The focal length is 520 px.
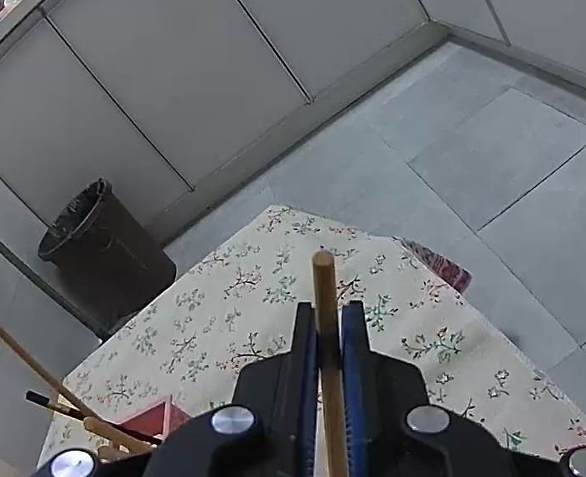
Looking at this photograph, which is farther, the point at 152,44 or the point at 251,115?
the point at 251,115

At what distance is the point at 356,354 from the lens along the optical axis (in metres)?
0.102

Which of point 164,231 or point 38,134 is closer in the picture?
point 38,134

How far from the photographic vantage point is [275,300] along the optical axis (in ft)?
1.842

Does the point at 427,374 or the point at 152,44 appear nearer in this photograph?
the point at 427,374

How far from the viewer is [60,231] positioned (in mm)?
1317

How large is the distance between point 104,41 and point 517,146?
3.260 ft

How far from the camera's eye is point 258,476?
0.071 meters

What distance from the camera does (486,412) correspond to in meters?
0.339

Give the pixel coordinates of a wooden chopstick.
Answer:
(329, 377)

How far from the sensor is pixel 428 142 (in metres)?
1.092

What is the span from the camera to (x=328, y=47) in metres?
1.304

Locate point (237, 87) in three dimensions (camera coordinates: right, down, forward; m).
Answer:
(-0.148, -0.391, 1.309)

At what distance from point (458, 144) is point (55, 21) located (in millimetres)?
1008

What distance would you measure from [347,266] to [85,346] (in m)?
0.933

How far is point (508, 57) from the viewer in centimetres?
112.3

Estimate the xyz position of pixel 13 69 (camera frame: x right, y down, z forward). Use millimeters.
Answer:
(-731, -416, 1145)

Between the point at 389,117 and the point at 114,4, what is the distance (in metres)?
0.751
